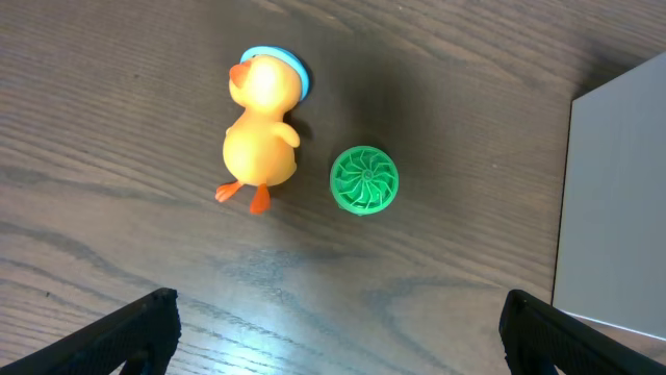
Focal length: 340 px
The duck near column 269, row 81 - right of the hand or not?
no

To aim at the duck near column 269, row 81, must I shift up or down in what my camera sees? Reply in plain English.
Shift up, then it points at the duck near column 269, row 81.

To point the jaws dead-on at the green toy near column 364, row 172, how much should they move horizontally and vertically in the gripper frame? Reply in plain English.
The in-plane displacement from the gripper axis to the green toy near column 364, row 172 amounts to 2.2 cm right and 2.7 cm down.

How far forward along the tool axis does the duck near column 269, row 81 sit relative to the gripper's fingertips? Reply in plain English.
Approximately 17.4 cm.

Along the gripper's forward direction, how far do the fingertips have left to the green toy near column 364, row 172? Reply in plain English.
Still 15.8 cm.

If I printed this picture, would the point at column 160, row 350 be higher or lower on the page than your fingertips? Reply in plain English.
In the picture, the point at column 160, row 350 appears lower than the fingertips.

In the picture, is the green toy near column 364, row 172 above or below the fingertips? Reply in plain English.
The green toy near column 364, row 172 appears above the fingertips in the picture.

